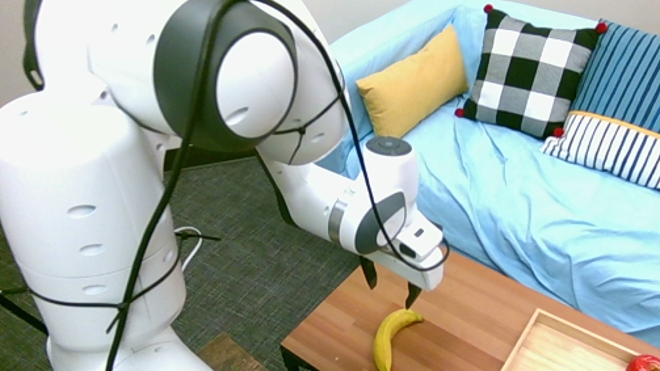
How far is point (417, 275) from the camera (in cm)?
90.2
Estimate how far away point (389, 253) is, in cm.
91.6
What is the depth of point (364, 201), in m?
0.732
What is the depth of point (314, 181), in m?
0.763
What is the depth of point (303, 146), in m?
0.537
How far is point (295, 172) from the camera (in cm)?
72.6
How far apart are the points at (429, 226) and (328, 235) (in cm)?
18.4
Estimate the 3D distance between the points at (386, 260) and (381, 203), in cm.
21.1
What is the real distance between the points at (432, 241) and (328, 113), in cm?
36.5
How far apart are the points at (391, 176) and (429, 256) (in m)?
0.169
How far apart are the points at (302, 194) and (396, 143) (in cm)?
15.7
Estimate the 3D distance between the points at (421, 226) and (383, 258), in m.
0.110
